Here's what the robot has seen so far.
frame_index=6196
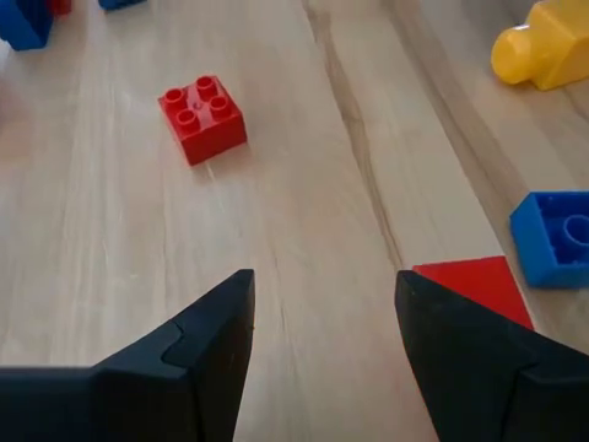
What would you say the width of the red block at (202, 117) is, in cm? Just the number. 3.1
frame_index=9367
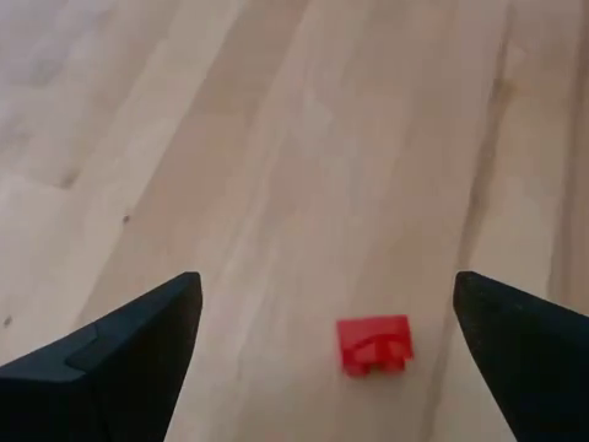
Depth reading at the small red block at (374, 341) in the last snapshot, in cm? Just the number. 19.4
